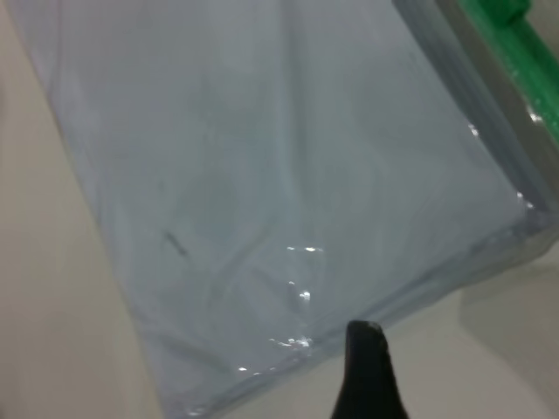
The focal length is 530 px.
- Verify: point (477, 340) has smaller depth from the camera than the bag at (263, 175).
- yes
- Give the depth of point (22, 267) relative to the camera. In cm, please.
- Close to 39 cm.
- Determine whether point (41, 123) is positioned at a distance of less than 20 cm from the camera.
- no
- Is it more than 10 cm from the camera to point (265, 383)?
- yes
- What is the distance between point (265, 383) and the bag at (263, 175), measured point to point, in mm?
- ~86 mm
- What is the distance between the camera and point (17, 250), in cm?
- That's 39 cm.
